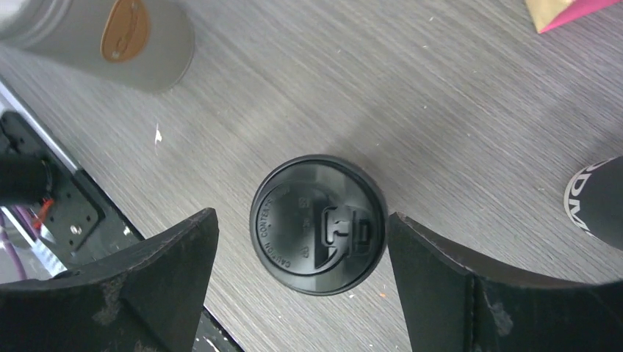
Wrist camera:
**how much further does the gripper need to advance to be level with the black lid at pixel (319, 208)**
~2.6 cm

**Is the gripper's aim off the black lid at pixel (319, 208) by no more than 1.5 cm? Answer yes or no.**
no

